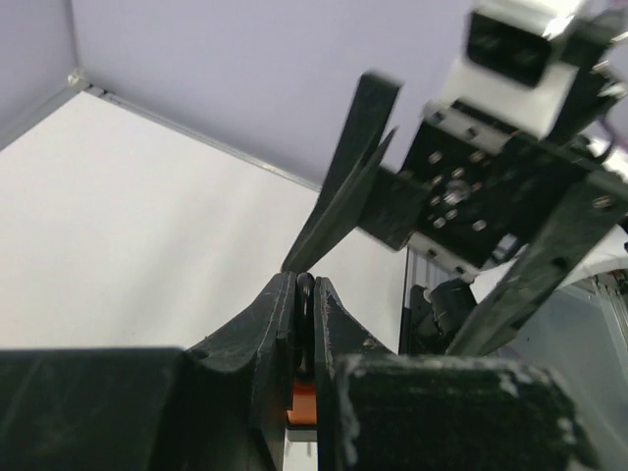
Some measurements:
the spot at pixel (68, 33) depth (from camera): 0.69 m.
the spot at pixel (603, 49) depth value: 0.16 m.
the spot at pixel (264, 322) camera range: 0.09 m.
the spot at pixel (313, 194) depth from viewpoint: 0.78 m.
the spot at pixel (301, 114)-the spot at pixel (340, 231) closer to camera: The spot at pixel (340, 231).
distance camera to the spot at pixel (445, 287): 0.57 m.
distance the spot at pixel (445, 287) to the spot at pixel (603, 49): 0.45 m.
